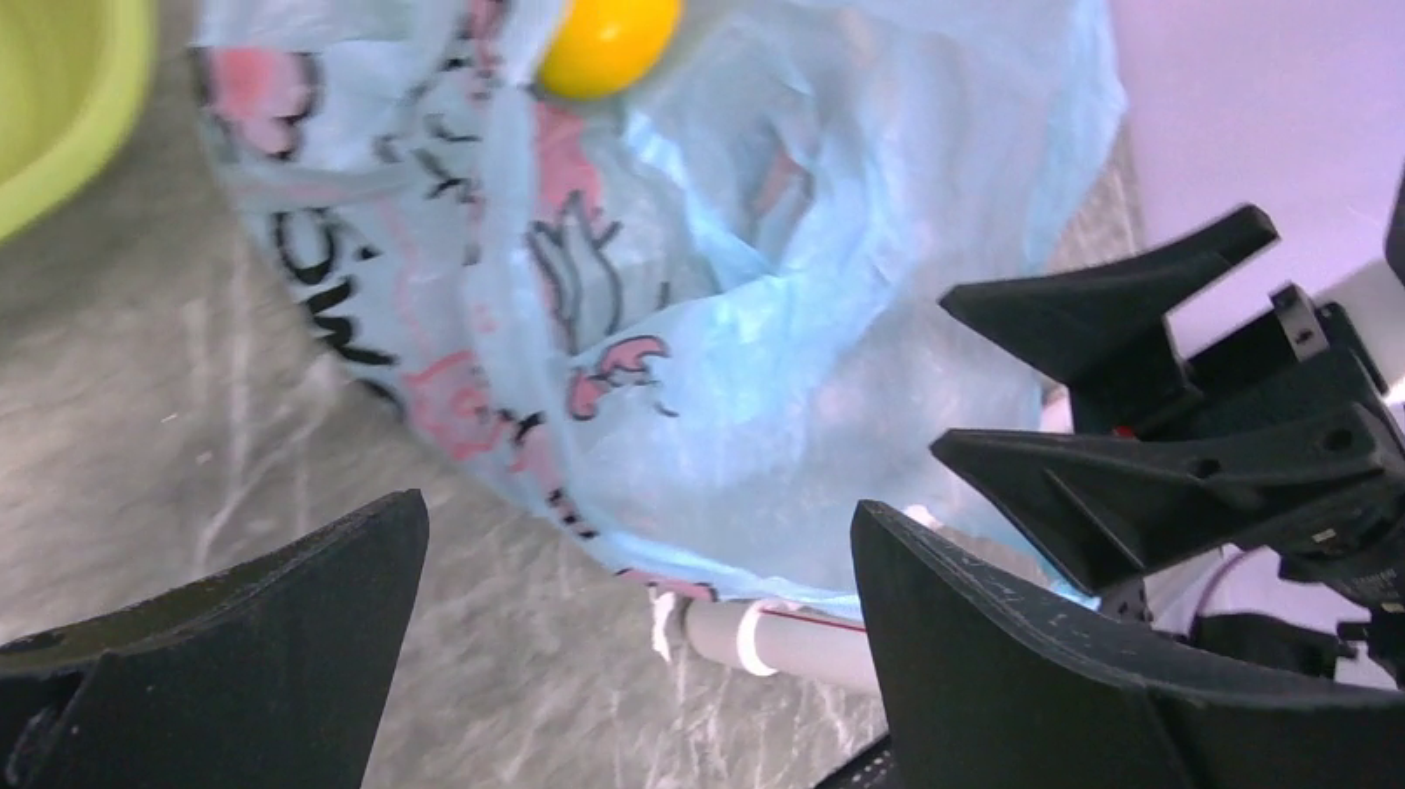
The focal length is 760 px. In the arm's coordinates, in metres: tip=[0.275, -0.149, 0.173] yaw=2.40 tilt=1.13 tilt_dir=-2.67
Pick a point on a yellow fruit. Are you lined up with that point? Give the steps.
Yellow fruit: pixel (608, 39)
Where the gripper would land if it went straight down: (393, 511)
Offset right in the picture ≈ 0.058 m
Offset up in the picture ≈ 0.185 m
Picture right, in the arm's axes = (cos(yaw), sin(yaw)) = (cos(2.40), sin(2.40)) = (-0.737, 0.675)
Picture up, in the arm's axes = (-sin(yaw), cos(yaw)) = (-0.675, -0.737)
Move = offset right × picture right + offset up × picture up = 0.058 × (-0.737, 0.675) + 0.185 × (-0.675, -0.737) = (-0.168, -0.097) m
Goal = tip + move = (0.275, -0.149) + (-0.168, -0.097) = (0.107, -0.246) m
Distance to move = √((-0.168)² + (-0.097)²) = 0.194 m
Lined up (within 0.02 m)? 0.194 ≥ 0.02, so no
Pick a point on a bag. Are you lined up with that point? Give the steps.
Bag: pixel (716, 315)
Where the gripper would land if it went straight down: (393, 511)
Offset right in the picture ≈ 0.105 m
Offset up in the picture ≈ 0.078 m
Picture right, in the arm's axes = (cos(yaw), sin(yaw)) = (cos(2.40), sin(2.40)) = (-0.737, 0.675)
Picture up, in the arm's axes = (-sin(yaw), cos(yaw)) = (-0.675, -0.737)
Move = offset right × picture right + offset up × picture up = 0.105 × (-0.737, 0.675) + 0.078 × (-0.675, -0.737) = (-0.130, 0.013) m
Goal = tip + move = (0.275, -0.149) + (-0.130, 0.013) = (0.145, -0.136) m
Distance to move = √((-0.130)² + 0.013²) = 0.131 m
Lined up (within 0.02 m)? 0.131 ≥ 0.02, so no
